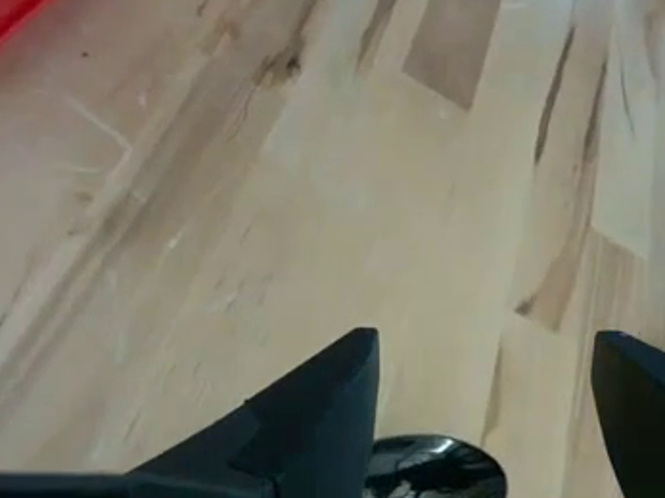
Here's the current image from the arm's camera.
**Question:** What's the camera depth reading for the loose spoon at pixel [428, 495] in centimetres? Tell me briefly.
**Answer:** About 21.8 centimeters.

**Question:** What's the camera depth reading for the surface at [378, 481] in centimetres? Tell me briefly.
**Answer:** About 21.8 centimeters.

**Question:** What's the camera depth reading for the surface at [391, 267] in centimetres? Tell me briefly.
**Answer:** About 28.3 centimeters.

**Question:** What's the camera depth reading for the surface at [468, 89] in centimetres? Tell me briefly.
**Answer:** About 34.0 centimeters.

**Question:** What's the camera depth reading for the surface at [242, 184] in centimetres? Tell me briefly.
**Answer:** About 26.6 centimeters.

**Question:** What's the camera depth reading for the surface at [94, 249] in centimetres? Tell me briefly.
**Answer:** About 24.2 centimeters.

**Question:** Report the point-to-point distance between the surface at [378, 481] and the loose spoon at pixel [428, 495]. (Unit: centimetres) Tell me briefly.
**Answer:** Just about 1.9 centimeters.

